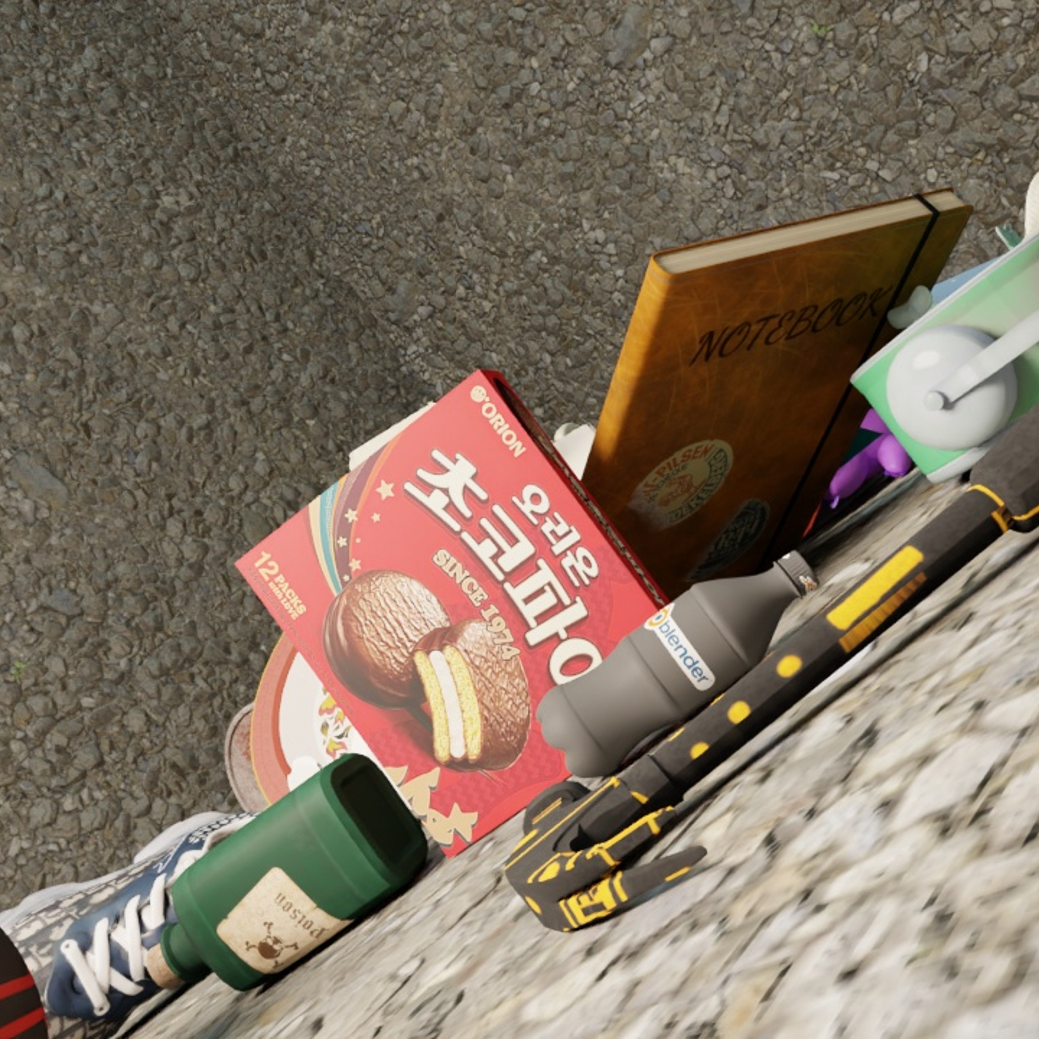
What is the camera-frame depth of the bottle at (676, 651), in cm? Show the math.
Edge pixels: (556, 749), (808, 565)
Actual size across the line of sight ≈ 11.0 cm
Apparent size = √((808 - 556)² + (749 - 565)²) = 312 px
Focal length ≈ 1320 px
Depth = focal length · actual size / apparent size = 1320 · 11.0 / 312 = 46.5 cm
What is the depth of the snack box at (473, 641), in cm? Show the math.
Edge pixels: (343, 474), (565, 776)
Actual size across the line of sight ≈ 15.7 cm
Apparent size = √((565 - 343)² + (776 - 474)²) = 375 px
Depth = focal length · actual size / apparent size = 1320 · 15.7 / 375 = 55.3 cm
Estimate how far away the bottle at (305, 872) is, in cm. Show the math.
Edge pixels: (154, 980), (403, 801)
Actual size across the line of sight ≈ 13.5 cm
Apparent size = √((403 - 154)² + (980 - 801)²) = 307 px
Depth = focal length · actual size / apparent size = 1320 · 13.5 / 307 = 58.0 cm
